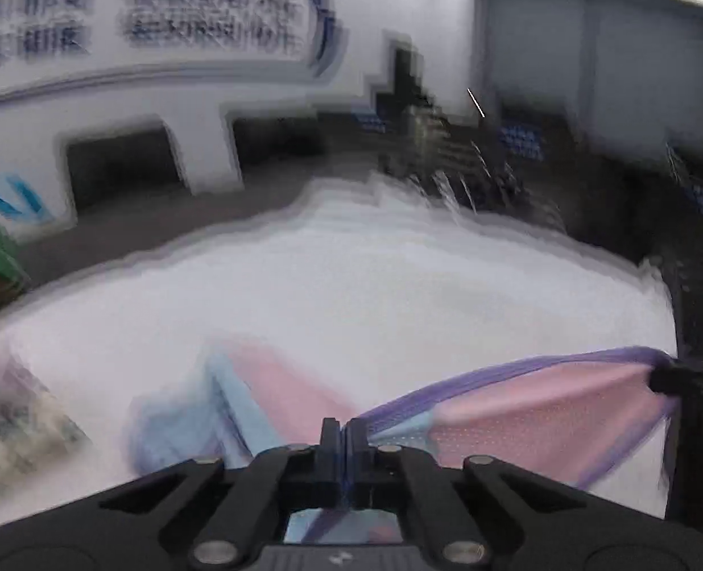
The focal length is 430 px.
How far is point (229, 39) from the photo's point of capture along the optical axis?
251.7cm

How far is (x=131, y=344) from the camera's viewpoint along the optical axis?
1.342 ft

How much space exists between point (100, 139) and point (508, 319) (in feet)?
5.223

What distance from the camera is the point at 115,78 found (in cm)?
204.0

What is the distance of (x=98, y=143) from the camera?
1.372 m

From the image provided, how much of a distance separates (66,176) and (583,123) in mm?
4174

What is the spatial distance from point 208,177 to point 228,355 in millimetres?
2667

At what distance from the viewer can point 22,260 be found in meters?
0.641

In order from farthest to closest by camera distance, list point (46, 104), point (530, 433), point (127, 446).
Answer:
1. point (46, 104)
2. point (127, 446)
3. point (530, 433)

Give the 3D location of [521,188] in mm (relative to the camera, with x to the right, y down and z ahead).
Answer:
(481, -283, 1116)

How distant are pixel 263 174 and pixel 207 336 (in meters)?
1.385

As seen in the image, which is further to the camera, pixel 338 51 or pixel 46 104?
pixel 338 51

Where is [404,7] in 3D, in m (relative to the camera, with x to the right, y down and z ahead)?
(0.549, -2.859, 3.623)

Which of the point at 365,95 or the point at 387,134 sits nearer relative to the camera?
the point at 387,134

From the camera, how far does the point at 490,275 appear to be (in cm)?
61.8

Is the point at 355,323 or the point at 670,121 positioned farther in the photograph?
the point at 670,121

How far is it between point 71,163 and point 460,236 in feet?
4.615

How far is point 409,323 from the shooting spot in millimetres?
482

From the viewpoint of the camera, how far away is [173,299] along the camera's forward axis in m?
0.504

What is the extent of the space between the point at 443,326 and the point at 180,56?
8.810 ft

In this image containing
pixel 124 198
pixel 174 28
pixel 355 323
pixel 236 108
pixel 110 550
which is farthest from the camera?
pixel 236 108

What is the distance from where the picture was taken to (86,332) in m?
0.422

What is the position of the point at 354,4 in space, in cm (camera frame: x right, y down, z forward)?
(4.3, -253.4, 318.9)
